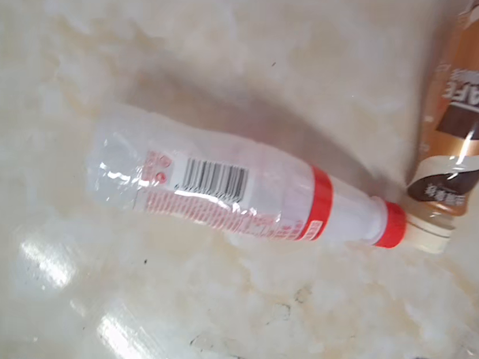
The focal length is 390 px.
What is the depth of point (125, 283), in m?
0.273
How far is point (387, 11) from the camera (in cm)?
27.5
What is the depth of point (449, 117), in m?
0.241
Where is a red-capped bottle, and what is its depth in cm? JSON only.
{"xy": [233, 190], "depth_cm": 21.9}
